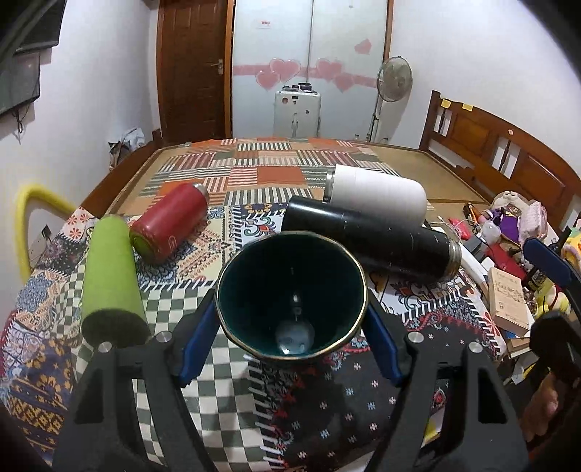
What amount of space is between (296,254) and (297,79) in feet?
6.975

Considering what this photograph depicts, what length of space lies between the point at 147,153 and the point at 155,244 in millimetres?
1101

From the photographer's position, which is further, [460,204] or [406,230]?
[460,204]

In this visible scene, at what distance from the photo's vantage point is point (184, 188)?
27.2 centimetres

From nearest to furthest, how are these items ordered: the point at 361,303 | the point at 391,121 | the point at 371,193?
the point at 361,303 → the point at 371,193 → the point at 391,121

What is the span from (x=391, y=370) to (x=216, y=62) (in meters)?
2.797

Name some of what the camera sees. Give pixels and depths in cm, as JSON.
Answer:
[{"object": "dark green cup", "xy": [291, 294], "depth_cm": 14.4}, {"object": "red flask", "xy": [171, 225], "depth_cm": 23.3}, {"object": "white flask", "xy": [377, 192], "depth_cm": 25.3}, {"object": "black flask", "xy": [370, 239], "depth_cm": 21.3}, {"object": "green cylinder", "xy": [109, 276], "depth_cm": 14.7}]

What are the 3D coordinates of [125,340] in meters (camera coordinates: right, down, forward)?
(-0.143, 0.092, 0.137)

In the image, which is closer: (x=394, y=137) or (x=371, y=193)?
(x=371, y=193)

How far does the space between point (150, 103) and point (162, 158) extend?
179.3 cm

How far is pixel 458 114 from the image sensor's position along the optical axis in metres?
1.018

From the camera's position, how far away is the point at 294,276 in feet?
0.450

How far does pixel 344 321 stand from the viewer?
10.9 cm

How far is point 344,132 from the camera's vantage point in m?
2.095

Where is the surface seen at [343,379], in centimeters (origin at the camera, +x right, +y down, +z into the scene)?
(4.2, 11.8, 14.9)

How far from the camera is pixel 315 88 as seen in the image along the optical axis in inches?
69.74

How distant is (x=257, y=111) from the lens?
72.90 inches

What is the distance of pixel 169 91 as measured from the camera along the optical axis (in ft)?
6.347
